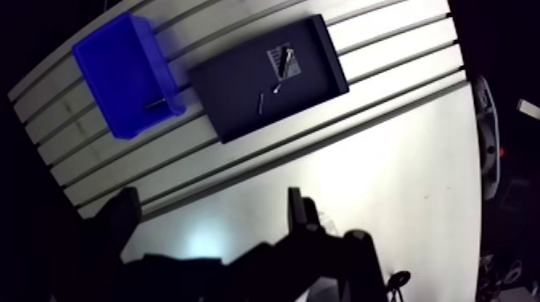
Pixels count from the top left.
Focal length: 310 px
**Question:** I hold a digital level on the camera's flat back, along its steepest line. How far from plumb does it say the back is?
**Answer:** 70 degrees.

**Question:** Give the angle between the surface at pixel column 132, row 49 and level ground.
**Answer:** 3 degrees.

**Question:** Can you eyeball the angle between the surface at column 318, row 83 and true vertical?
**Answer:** 88 degrees.

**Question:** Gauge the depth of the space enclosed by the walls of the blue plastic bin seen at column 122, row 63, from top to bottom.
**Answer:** 75 mm.

